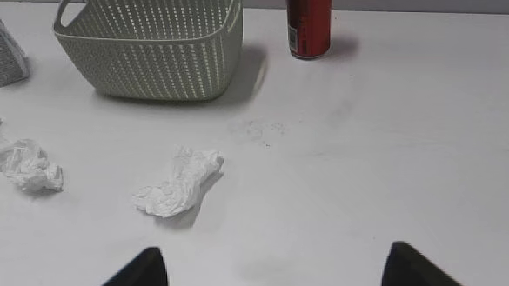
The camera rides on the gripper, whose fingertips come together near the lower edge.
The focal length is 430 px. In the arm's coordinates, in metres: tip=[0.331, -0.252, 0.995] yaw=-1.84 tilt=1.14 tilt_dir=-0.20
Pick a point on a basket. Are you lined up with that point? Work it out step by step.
Basket: pixel (153, 50)
Going straight down, the gripper lands: below the picture
Offset right in the picture ≈ -0.140 m
Offset up in the picture ≈ 0.346 m
Picture right, in the arm's axes = (cos(yaw), sin(yaw)) = (cos(-1.84), sin(-1.84)) = (-0.266, -0.964)
Picture up, in the arm's axes = (-sin(yaw), cos(yaw)) = (0.964, -0.266)
Move = offset right × picture right + offset up × picture up = -0.140 × (-0.266, -0.964) + 0.346 × (0.964, -0.266) = (0.371, 0.043) m
New position = tip + move = (0.331, -0.252) + (0.371, 0.043) = (0.702, -0.209) m
Distance to move = √(0.371² + 0.043²) = 0.373 m
Lined up (within 0.02 m)? 0.373 ≥ 0.02, so no
